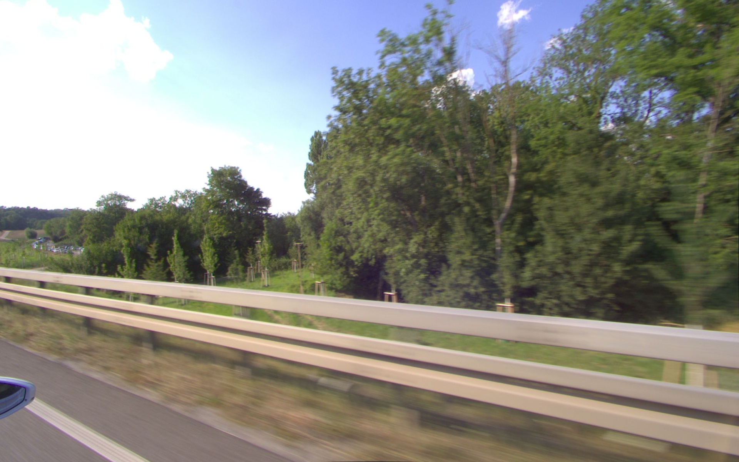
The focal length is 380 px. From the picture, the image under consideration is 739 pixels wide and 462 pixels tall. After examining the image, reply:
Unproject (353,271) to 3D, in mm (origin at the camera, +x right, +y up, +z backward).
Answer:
(-1827, -3670, -42866)

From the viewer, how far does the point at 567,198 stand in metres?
19.2

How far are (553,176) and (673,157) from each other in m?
7.64

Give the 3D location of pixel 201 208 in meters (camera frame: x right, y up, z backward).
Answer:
(-27.65, 4.73, -62.00)

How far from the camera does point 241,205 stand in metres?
66.1

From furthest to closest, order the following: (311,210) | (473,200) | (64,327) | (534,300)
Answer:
(311,210)
(473,200)
(534,300)
(64,327)

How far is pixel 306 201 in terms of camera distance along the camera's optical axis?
5684 cm

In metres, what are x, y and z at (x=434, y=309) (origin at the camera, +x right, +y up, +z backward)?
(5.06, -5.39, -29.72)

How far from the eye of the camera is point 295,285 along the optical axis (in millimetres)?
34576

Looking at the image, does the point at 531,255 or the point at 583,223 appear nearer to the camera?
the point at 583,223

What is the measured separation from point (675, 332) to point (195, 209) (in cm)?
6297

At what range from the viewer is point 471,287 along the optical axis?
71.3 ft

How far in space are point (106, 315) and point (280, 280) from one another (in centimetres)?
3817

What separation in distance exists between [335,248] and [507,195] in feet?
65.5

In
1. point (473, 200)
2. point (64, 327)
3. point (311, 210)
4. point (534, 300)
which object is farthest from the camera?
point (311, 210)

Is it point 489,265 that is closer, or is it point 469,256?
point 469,256

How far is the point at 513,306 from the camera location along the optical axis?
59.0 ft

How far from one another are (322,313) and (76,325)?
751 inches

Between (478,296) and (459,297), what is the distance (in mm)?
2325

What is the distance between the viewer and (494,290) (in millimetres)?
21351

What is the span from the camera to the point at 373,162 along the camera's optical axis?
76.3 ft

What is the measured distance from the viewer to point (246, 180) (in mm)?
65141

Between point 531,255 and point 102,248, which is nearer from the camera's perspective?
point 531,255
